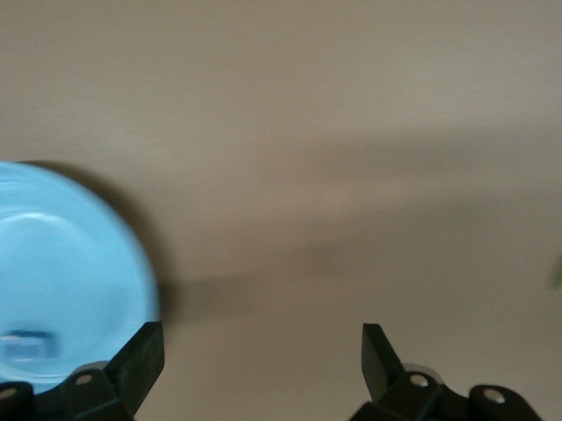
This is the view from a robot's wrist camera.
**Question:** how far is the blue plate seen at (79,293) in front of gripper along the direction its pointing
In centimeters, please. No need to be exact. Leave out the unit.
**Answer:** 10

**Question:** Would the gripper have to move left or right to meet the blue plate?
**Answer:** left

